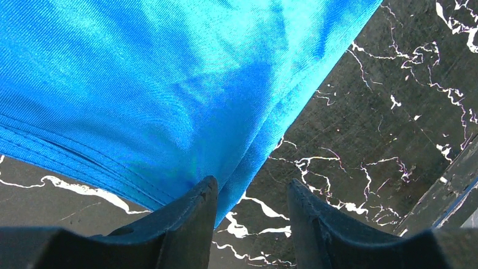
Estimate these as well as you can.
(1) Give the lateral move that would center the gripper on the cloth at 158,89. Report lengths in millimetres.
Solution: Close to 49 millimetres left.
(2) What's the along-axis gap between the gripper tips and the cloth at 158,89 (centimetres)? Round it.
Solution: 3 centimetres ahead.
